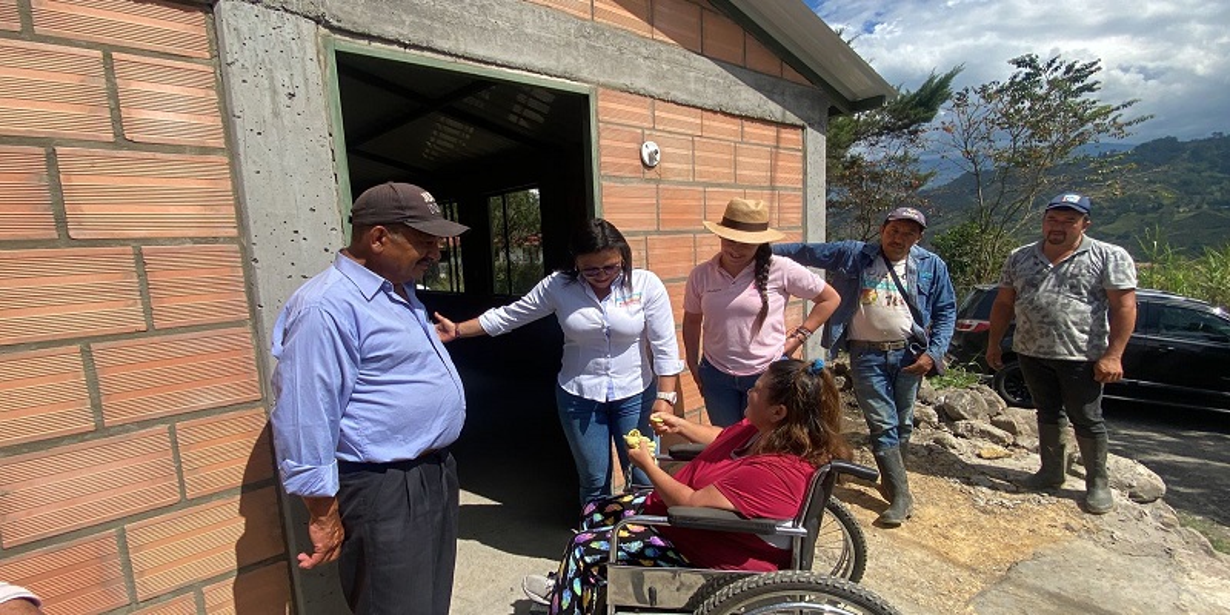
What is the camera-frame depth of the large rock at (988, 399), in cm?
515.6
